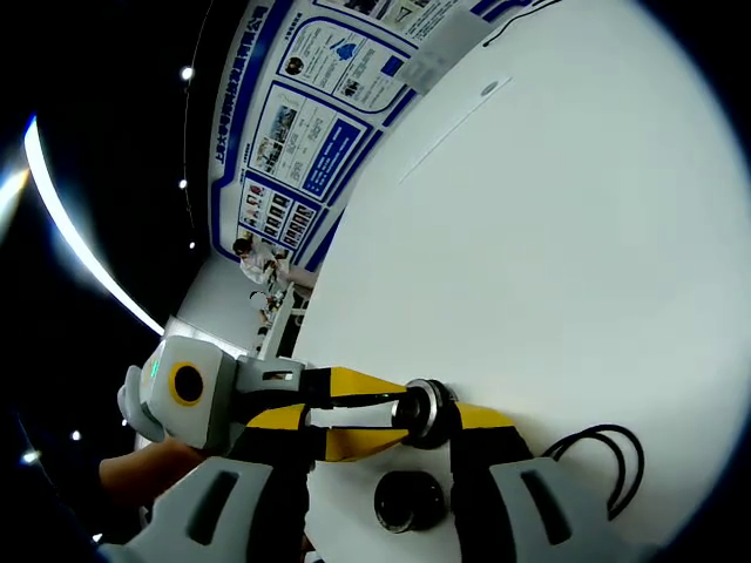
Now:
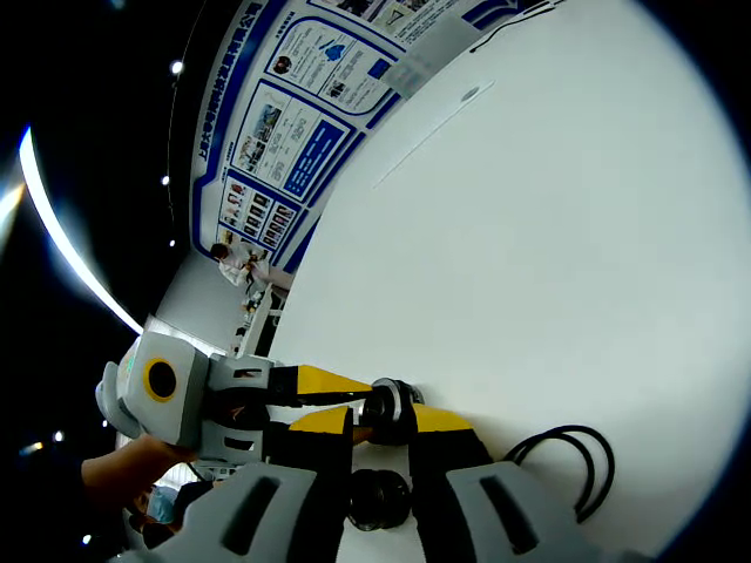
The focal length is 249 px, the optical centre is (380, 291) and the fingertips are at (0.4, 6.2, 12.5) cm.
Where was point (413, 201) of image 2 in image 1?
[439, 198]
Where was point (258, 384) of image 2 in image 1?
[288, 386]
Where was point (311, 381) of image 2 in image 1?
[345, 383]
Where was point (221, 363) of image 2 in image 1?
[249, 365]
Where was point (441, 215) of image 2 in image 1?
[469, 212]
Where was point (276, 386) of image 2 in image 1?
[307, 388]
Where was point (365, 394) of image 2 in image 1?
[399, 395]
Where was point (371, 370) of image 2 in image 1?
[402, 370]
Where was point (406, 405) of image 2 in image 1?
[444, 404]
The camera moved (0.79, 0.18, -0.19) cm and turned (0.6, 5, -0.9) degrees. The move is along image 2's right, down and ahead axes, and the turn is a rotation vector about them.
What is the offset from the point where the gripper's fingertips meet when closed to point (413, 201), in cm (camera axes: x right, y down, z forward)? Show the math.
Same point in image 1: (439, 198)
Lens distortion: small
With the camera's turn undone = (439, 198) rotated by (-0.6, -5, 0.9) degrees = (418, 203)
Disparity in x = 418 - 413 = 5 px, too small to triangulate
Depth ~ 27.4 cm
Right of the camera ~ 3.8 cm
Down from the camera ~ -10.5 cm
From the fingertips = (right, down, depth) - fingertips = (3.8, -10.5, 27.4) - (0.4, 6.2, 12.5) = (3.4, -16.7, 14.9) cm
If I closed now, would that point be between the fingertips? no
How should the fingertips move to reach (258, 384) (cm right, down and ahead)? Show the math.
Same point in image 1: (288, 386)
Lens distortion: too large to triangulate
Depth ~ 14.4 cm
Right of the camera ~ -8.1 cm
Down from the camera ~ 6.2 cm
From the fingertips = (right, down, depth) - fingertips = (-8.1, 6.2, 14.4) - (0.4, 6.2, 12.5) = (-8.5, 0.0, 1.9) cm
If I closed now, would that point be between the fingertips? no
